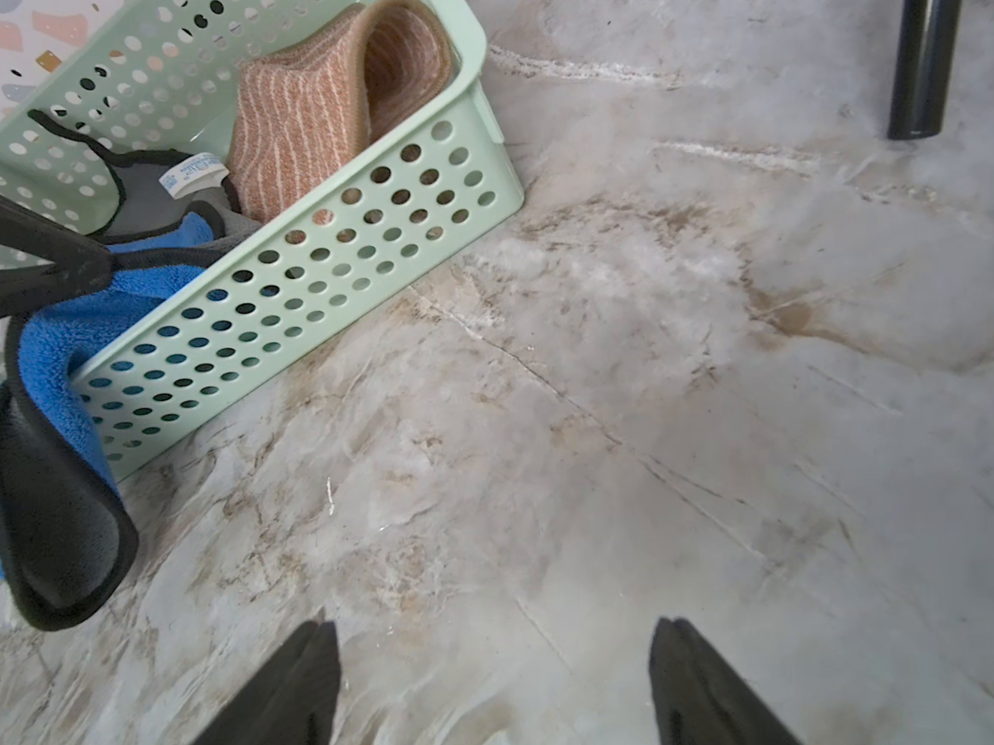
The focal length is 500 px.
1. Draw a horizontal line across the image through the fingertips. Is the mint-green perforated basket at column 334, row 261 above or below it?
The mint-green perforated basket at column 334, row 261 appears above the fingertips in the image.
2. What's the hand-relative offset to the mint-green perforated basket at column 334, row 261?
Looks like 7.6 centimeters to the left, 2.3 centimeters up and 15.9 centimeters forward.
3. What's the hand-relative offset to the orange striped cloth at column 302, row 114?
Looks like 11.8 centimeters to the left, 7.6 centimeters up and 26.4 centimeters forward.
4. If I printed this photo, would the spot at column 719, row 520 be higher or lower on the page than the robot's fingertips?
The spot at column 719, row 520 is higher in the photo.
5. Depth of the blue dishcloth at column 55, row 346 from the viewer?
Estimated at 21.7 centimeters.
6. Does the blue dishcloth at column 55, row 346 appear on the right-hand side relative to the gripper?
nope
